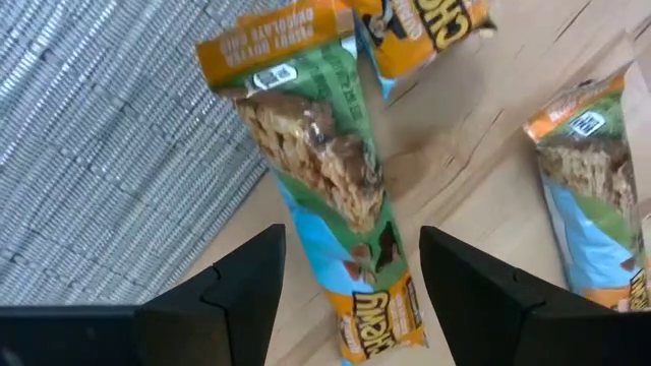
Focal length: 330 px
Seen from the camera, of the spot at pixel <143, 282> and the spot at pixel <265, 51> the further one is the spot at pixel <143, 282>.
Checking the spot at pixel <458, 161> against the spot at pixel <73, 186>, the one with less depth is the spot at pixel <73, 186>.
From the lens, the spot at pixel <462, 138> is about 116 mm away.
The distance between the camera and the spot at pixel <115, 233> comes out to 96 mm.
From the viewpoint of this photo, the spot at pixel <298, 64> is 79 mm away.
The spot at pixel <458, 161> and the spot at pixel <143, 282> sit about 113 mm from each other.
